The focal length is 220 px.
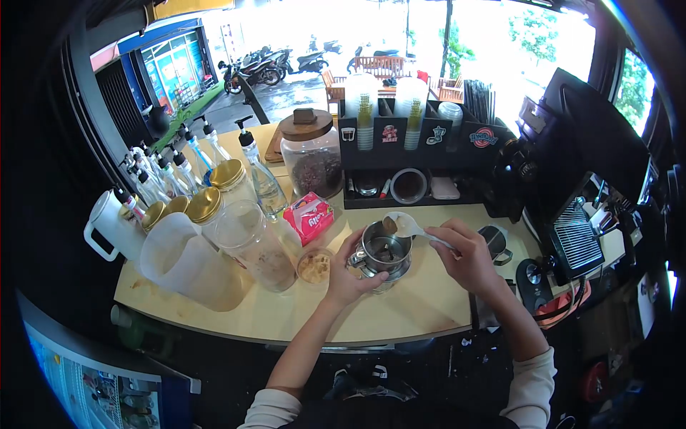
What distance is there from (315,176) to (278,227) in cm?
16.3

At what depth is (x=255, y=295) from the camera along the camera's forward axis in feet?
1.438

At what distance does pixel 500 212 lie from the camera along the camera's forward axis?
1.680 ft

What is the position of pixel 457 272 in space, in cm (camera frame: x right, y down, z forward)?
(15.2, 7.1, 27.1)

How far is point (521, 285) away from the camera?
0.405 m

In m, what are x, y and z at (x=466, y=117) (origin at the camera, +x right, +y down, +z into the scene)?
(0.291, -0.253, 0.434)

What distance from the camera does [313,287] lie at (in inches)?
17.80

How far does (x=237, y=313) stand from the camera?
1.337ft

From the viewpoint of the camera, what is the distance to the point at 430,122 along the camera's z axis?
405 millimetres

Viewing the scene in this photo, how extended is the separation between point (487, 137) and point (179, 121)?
544.6 cm

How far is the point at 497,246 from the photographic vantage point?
1.341ft

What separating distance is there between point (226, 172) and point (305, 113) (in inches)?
11.50

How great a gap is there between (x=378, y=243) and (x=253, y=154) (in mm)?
311

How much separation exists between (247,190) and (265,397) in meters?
0.434

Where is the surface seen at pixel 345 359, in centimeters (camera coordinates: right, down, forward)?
(-0.9, 82.1, 112.4)

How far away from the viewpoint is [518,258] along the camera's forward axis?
456mm

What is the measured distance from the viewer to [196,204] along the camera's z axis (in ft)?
1.250
